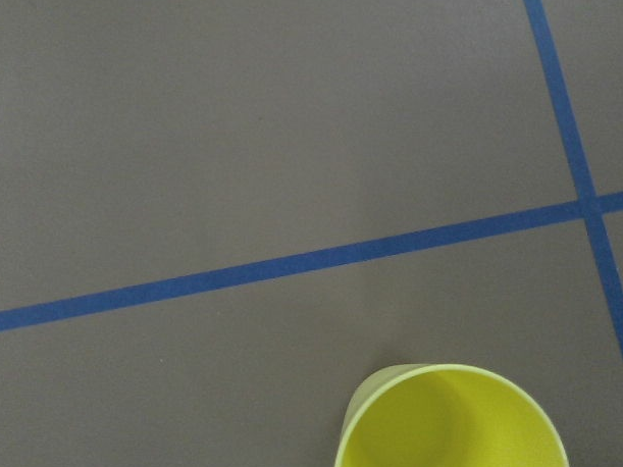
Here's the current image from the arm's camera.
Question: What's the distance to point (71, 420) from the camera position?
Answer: Maybe 23.1 centimeters.

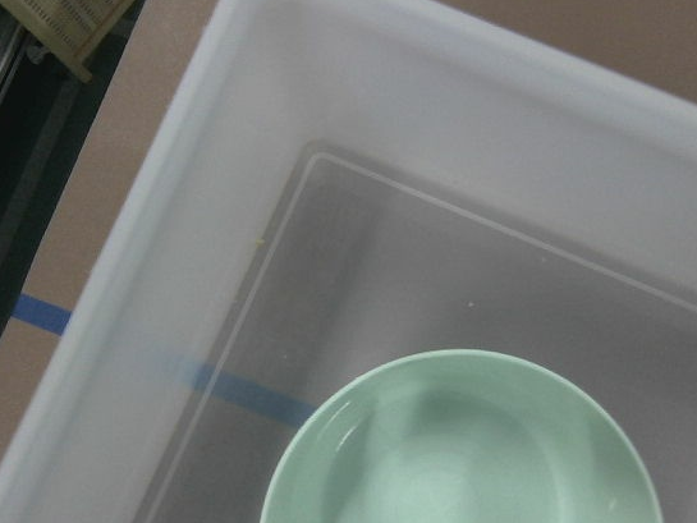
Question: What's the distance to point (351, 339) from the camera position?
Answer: Maybe 22.8 centimeters.

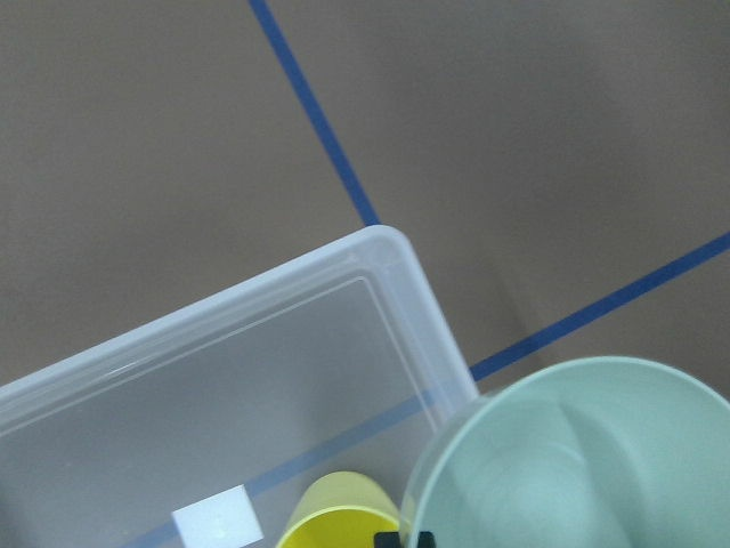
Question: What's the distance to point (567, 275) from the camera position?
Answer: Maybe 34.0 centimeters.

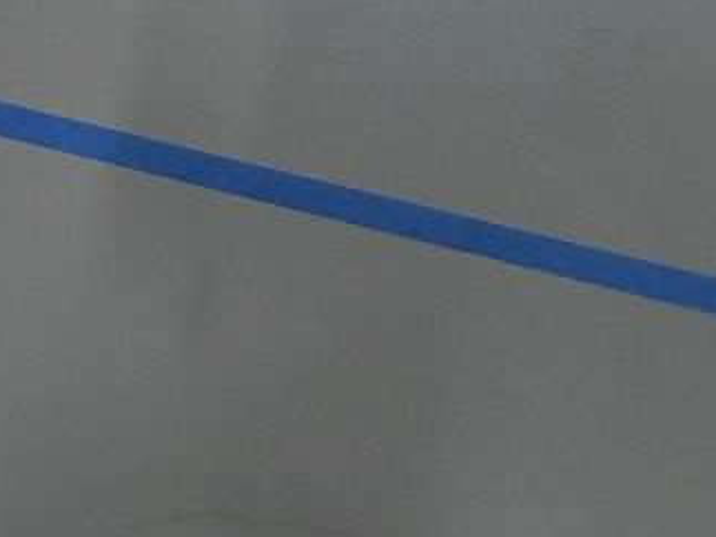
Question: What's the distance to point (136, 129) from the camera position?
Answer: Maybe 29.5 centimeters.

